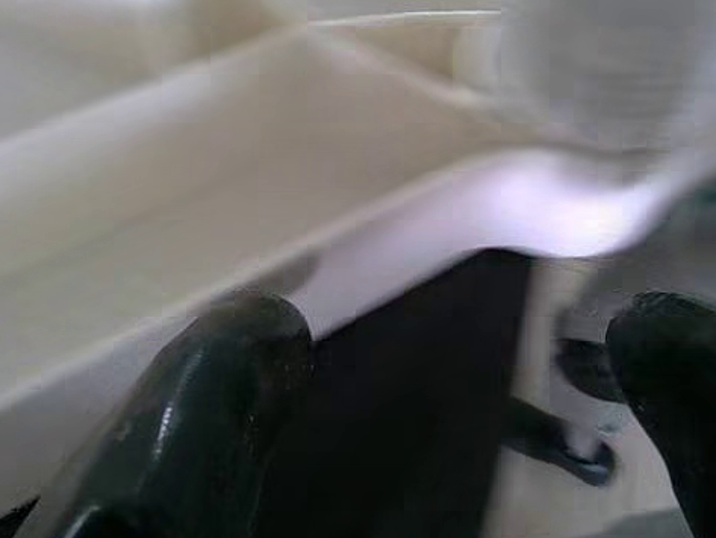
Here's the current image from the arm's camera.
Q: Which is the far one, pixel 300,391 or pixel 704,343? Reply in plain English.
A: Pixel 300,391 is the more distant one.
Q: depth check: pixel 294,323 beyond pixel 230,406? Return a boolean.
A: True
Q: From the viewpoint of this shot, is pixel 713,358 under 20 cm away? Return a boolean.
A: True
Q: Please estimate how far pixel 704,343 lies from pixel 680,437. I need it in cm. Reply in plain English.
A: It's about 1.5 cm.
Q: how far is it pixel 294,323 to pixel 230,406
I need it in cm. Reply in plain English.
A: Straight line: 2.3 cm.
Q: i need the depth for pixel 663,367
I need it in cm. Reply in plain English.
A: Estimated at 8.2 cm.
